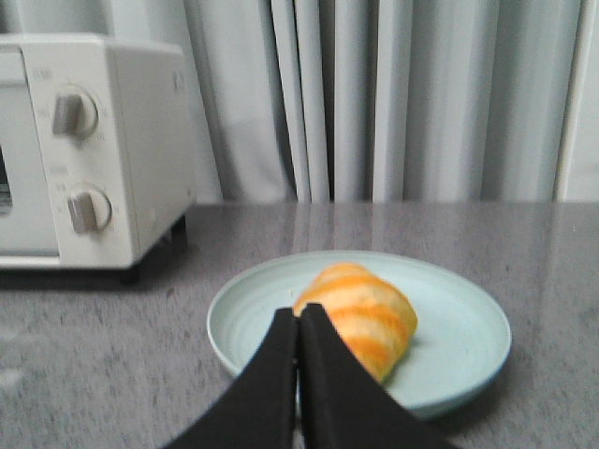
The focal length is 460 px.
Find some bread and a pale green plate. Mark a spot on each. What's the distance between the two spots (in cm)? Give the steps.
Bread: at (371, 313), depth: about 28.1 cm
Pale green plate: at (459, 351), depth: about 30.4 cm
Gap across the image: about 6.8 cm
Depth gap = 30.4 - 28.1 = 2.3 cm
Straight-line distance = sqrt(gap across the image^2 + depth gap^2) = sqrt(6.8^2 + 2.3^2) = 7.2 cm
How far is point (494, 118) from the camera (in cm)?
67.6
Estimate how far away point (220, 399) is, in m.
0.074
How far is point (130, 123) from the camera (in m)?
0.374
